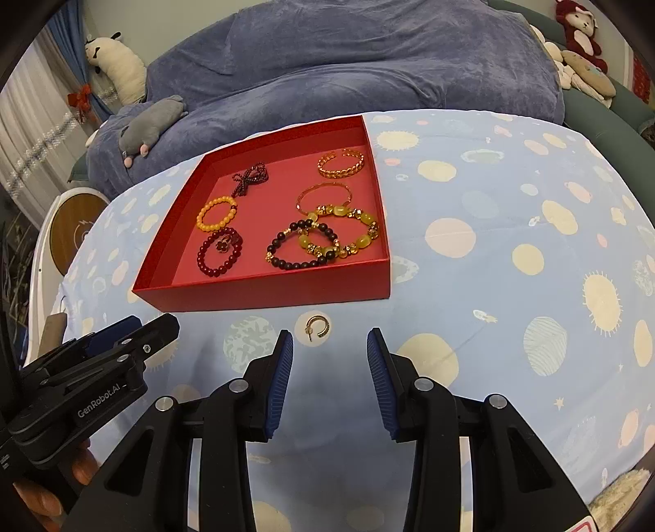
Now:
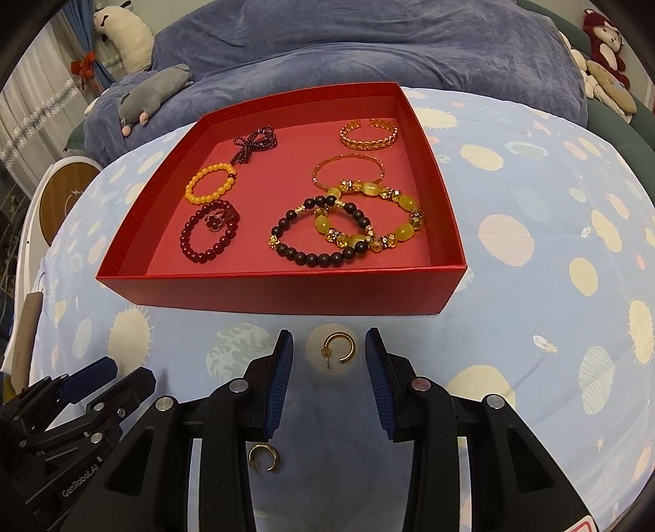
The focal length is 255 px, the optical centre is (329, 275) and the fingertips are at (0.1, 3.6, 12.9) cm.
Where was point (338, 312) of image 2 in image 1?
[317, 301]
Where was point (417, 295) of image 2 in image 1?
[373, 285]
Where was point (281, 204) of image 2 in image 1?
[273, 227]
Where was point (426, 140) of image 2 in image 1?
[376, 172]
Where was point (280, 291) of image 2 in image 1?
[275, 290]
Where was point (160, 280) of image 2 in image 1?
[184, 287]
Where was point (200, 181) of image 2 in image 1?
[208, 212]
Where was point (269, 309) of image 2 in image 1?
[268, 304]
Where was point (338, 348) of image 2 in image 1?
[317, 327]
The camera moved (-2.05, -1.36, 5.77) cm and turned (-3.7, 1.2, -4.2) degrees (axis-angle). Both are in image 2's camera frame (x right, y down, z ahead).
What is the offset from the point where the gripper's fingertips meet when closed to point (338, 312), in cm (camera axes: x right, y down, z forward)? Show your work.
In image 1: (317, 301)
Lens distortion: small
Without the rotation = (317, 301) rotated by (3.7, -1.2, 4.2) degrees = (310, 283)
Parallax in y = 283 - 312 = -29 px
Pixels from centre = 283 - 275 = 8 px
Depth = (focal length × move down - pixels from centre × move ahead) / parallax = (255 × (-1.36) - 8 × 5.77) / (-29) = (-346.8 - 46.16) / (-29) = -392.96 / (-29) = 13.6 cm
Right of the camera = (x - centre x) × depth / focal length = (338 - 329) × 13.6 / 255 = 0.5 cm
Down from the camera = (y - centre y) × depth / focal length = (312 - 275) × 13.6 / 255 = 2.0 cm
Offset = (right, down, depth) - fingertips = (0.5, 2.0, 13.6) - (0.1, 3.6, 12.9) = (0.4, -1.6, 0.7) cm
Would closing now pinch that exact spot? maybe
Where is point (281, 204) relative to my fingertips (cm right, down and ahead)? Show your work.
In image 1: (273, 227)
Lens distortion: small
Without the rotation = (273, 227) rotated by (3.7, -1.2, 4.2) degrees = (271, 205)
Parallax in x = 271 - 281 = -10 px
Pixels from centre = 271 - 329 = -58 px
Depth = (focal length × move right - pixels from centre × move ahead) / parallax = (255 × (-2.05) - (-58) × 5.77) / (-10) = (-522.75 - (-334.66)) / (-10) = -188.09 / (-10) = 18.8 cm
Right of the camera ≈ -3.7 cm
Down from the camera ≈ -5.5 cm
Offset = (right, down, depth) - fingertips = (-3.7, -5.5, 18.8) - (0.1, 3.6, 12.9) = (-3.8, -9.1, 5.9) cm
Would closing now pinch that exact spot? no
